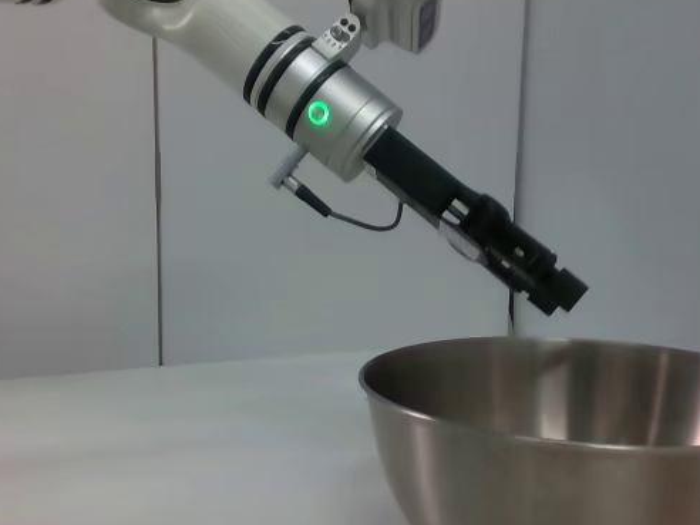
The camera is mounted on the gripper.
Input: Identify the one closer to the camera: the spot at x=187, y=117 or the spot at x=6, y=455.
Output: The spot at x=6, y=455.
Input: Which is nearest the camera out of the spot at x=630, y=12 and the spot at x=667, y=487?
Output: The spot at x=667, y=487.
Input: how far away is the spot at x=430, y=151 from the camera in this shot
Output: 92.8 cm.
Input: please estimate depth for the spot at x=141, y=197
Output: 81.3 cm.
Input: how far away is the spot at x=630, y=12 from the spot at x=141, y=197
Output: 48.4 cm.
